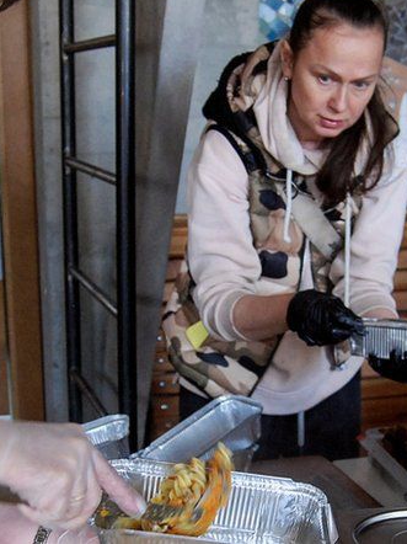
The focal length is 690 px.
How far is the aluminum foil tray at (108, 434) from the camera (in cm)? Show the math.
Endpoints: (82, 426), (129, 426)
Physical size ≈ 8.0 cm
Size in the image = 129 - 82 = 47 px
Depth = focal length × physical size / size in the image = 690 × 8.0 / 47 = 117.4 cm
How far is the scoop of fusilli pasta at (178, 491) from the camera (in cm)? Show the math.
Endpoints: (128, 530), (223, 445)
Physical size ≈ 18.0 cm
Size in the image = √((223 - 128)² + (530 - 445)²) = 127 px
Depth = focal length × physical size / size in the image = 690 × 18.0 / 127 = 97.8 cm
